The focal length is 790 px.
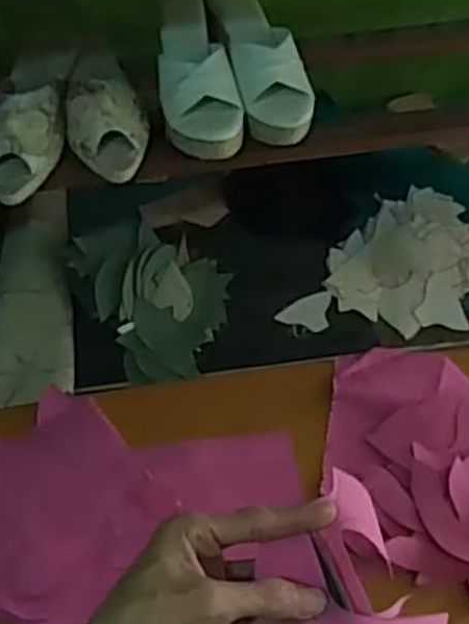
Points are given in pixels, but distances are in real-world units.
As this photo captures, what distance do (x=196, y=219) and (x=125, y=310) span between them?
0.203 m

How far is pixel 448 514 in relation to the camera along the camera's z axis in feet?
2.557

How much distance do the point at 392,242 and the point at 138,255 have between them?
337 mm

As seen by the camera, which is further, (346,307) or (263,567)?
(346,307)

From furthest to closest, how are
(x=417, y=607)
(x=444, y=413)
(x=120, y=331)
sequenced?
(x=120, y=331) → (x=444, y=413) → (x=417, y=607)

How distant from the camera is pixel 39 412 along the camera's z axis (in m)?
0.858

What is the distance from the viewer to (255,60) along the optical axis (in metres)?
0.884

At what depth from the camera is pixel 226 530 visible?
426 millimetres

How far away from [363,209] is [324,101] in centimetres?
23.6

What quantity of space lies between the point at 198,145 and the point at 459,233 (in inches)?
15.25

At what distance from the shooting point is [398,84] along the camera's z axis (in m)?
1.307

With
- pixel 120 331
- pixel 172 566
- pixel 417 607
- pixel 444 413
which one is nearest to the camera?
pixel 172 566

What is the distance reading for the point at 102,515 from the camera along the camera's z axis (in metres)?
0.769

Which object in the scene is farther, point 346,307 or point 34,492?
point 346,307

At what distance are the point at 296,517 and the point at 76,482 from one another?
406mm

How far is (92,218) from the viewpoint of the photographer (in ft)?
3.689

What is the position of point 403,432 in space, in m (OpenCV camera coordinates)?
(0.180, 0.130, 0.833)

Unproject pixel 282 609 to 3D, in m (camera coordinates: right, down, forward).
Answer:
(0.026, 0.158, 0.403)

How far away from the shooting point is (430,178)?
1165 millimetres

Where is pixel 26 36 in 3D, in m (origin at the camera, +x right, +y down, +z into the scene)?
(-0.252, -0.329, 0.986)

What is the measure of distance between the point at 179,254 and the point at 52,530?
446 mm

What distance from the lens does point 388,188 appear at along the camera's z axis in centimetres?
116.3

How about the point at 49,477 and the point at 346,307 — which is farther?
the point at 346,307
